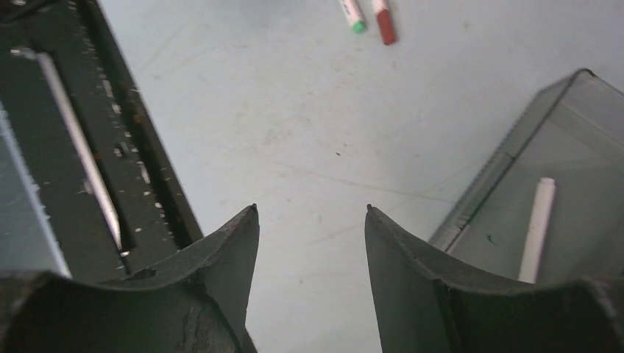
<question>My fingers vs the white marker at pixel (544, 194): how far apart, left to right? Roughly is fine.</question>
<answer>Right by 20 centimetres.</answer>
<question>If the gripper moves 50 centimetres in the direction it points, is it still short of the red-brown marker at pixel (384, 20), or not? True or false?</question>
<answer>False.</answer>
<question>What's the left-right separation from the fingertips to the red-brown marker at pixel (384, 20)? Roughly is fine.</question>
<answer>Right by 7 centimetres.</answer>
